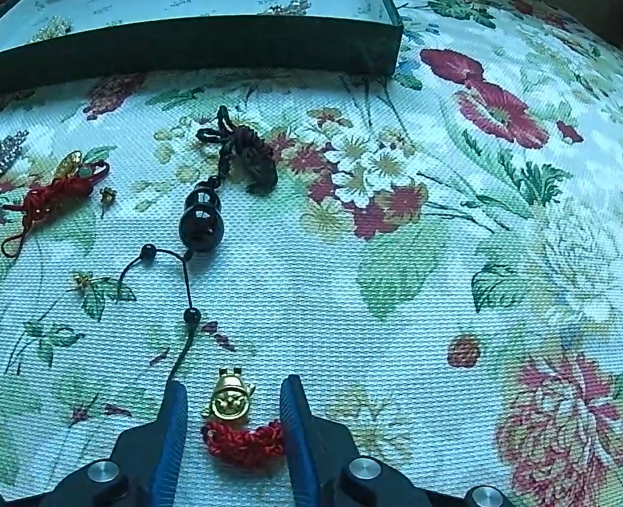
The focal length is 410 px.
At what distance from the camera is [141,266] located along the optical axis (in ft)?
0.485

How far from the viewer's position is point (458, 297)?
151 millimetres

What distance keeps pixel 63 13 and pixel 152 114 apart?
236 mm

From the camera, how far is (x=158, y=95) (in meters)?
0.209

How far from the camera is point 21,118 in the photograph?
201 millimetres

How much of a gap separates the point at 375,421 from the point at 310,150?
122 mm

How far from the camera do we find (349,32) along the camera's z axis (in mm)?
204

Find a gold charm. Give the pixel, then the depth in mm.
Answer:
(56, 195), 154 mm

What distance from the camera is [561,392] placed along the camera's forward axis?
0.132 metres

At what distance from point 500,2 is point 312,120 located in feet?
1.333

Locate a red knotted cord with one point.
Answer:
(245, 445)

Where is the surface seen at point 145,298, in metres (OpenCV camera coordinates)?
(-0.060, 0.016, 0.141)

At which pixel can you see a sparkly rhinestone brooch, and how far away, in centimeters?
(2,157), 17.1 centimeters

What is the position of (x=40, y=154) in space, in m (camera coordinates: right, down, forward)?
(-0.143, -0.058, 0.182)

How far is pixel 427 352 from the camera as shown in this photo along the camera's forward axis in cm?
13.8

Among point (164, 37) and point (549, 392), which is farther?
point (164, 37)

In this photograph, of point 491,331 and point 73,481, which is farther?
point 491,331

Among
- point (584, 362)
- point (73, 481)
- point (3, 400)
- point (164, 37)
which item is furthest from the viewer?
point (164, 37)

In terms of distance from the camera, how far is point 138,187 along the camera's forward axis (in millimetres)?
170

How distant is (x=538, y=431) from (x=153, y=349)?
0.469ft
